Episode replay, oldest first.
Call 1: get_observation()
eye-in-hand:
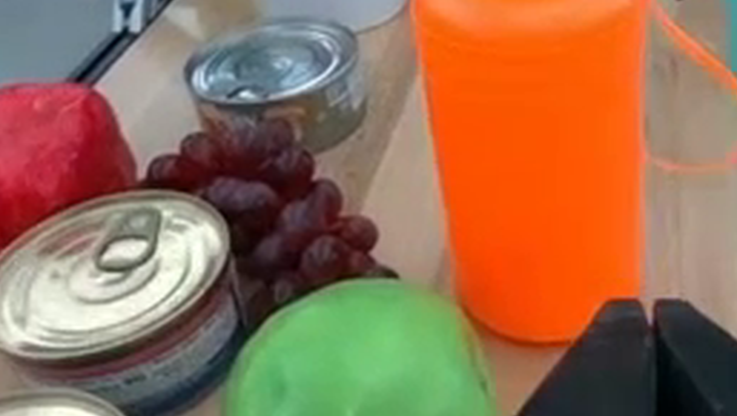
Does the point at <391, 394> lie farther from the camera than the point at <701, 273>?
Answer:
no
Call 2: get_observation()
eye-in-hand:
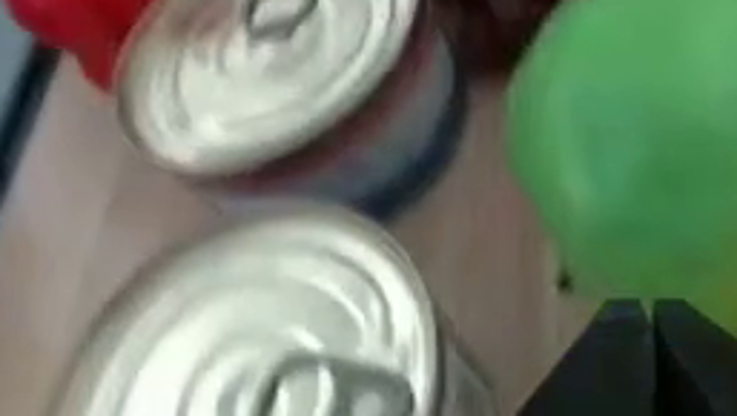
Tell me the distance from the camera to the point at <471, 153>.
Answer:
24.7 cm
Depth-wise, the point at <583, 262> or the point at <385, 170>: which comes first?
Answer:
the point at <583, 262>
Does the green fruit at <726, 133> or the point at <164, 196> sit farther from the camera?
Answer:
the point at <164, 196>
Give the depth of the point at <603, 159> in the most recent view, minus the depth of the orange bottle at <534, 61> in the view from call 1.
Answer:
-12.1 cm
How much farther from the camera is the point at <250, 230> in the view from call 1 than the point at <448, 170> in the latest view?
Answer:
11.4 cm
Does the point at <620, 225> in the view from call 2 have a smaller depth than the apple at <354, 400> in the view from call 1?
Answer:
yes
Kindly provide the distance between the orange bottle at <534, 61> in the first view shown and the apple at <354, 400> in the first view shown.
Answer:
10.7 cm
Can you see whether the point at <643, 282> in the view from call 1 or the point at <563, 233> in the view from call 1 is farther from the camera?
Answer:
the point at <643, 282> in the view from call 1
